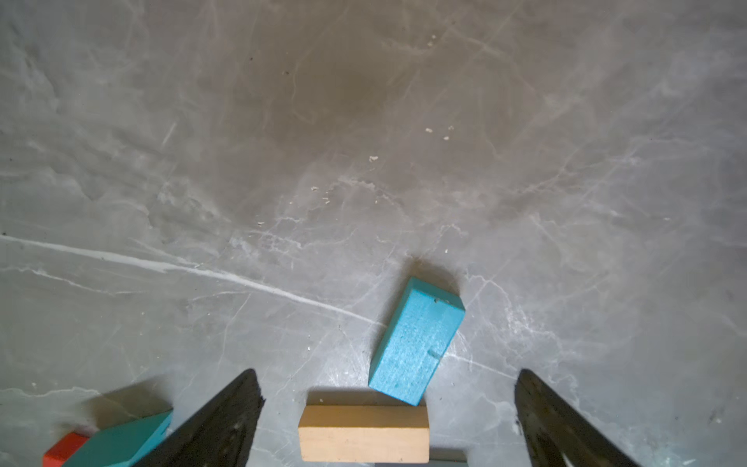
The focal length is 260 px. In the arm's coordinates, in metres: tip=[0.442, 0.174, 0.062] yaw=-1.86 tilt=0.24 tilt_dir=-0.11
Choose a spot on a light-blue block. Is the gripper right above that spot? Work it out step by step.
Light-blue block: at (429, 315)
Where the gripper would land: (381, 306)
Error right in the picture ≈ 0.025 m
Error up in the picture ≈ 0.004 m
Picture right, in the arm's axes = (cos(yaw), sin(yaw)) = (cos(-1.86), sin(-1.86)) = (-0.285, -0.958)
Picture up, in the arm's axes = (-sin(yaw), cos(yaw)) = (0.958, -0.285)
Move = error right × picture right + error up × picture up = 0.025 × (-0.285, -0.958) + 0.004 × (0.958, -0.285) = (-0.003, -0.025) m
Goal = tip + move = (0.442, 0.174) + (-0.003, -0.025) = (0.439, 0.149) m
Distance to move = √((-0.003)² + (-0.025)²) = 0.025 m
Lined up (within 0.02 m)? 0.025 ≥ 0.02, so no
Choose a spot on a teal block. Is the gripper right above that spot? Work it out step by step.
Teal block: at (118, 446)
Where the gripper would land: (381, 306)
Error right in the picture ≈ -0.152 m
Error up in the picture ≈ -0.078 m
Picture right, in the arm's axes = (cos(yaw), sin(yaw)) = (cos(-1.86), sin(-1.86)) = (-0.285, -0.958)
Picture up, in the arm's axes = (-sin(yaw), cos(yaw)) = (0.958, -0.285)
Move = error right × picture right + error up × picture up = -0.152 × (-0.285, -0.958) + (-0.078) × (0.958, -0.285) = (-0.031, 0.168) m
Goal = tip + move = (0.442, 0.174) + (-0.031, 0.168) = (0.411, 0.342) m
Distance to move = √((-0.031)² + 0.168²) = 0.171 m
Lined up (within 0.02 m)? 0.171 ≥ 0.02, so no
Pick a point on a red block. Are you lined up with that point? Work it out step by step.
Red block: at (68, 445)
Where the gripper would land: (381, 306)
Error right in the picture ≈ -0.203 m
Error up in the picture ≈ -0.095 m
Picture right, in the arm's axes = (cos(yaw), sin(yaw)) = (cos(-1.86), sin(-1.86)) = (-0.285, -0.958)
Picture up, in the arm's axes = (-sin(yaw), cos(yaw)) = (0.958, -0.285)
Move = error right × picture right + error up × picture up = -0.203 × (-0.285, -0.958) + (-0.095) × (0.958, -0.285) = (-0.033, 0.222) m
Goal = tip + move = (0.442, 0.174) + (-0.033, 0.222) = (0.409, 0.396) m
Distance to move = √((-0.033)² + 0.222²) = 0.224 m
Lined up (within 0.02 m)? 0.224 ≥ 0.02, so no
